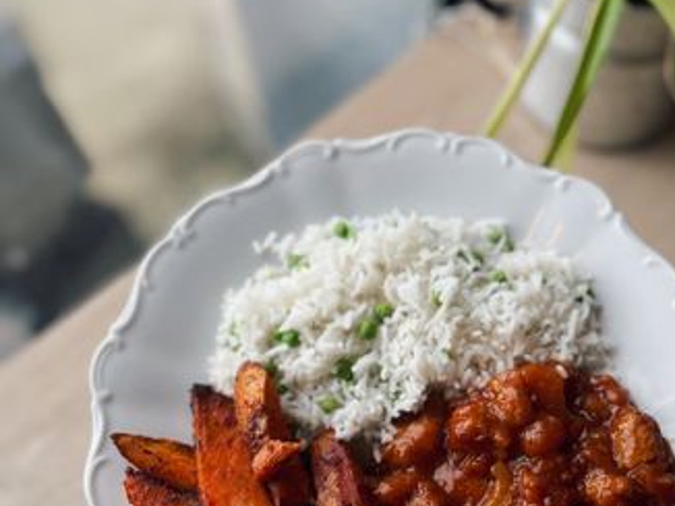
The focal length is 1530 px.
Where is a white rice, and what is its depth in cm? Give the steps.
Location: (413, 324)
Edges: (218, 336), (591, 295)
Span in the image = √((591 − 218)² + (336 − 295)²) = 375 px
True span ≈ 16.9 cm
Distance from the camera = focal length × true span ÷ span in the image = 1530 × 16.9 ÷ 375 = 69.0 cm
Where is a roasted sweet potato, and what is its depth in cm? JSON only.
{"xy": [230, 486], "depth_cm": 64.2}
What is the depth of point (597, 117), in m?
0.825
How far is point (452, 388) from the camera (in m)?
0.685
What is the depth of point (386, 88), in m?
0.875
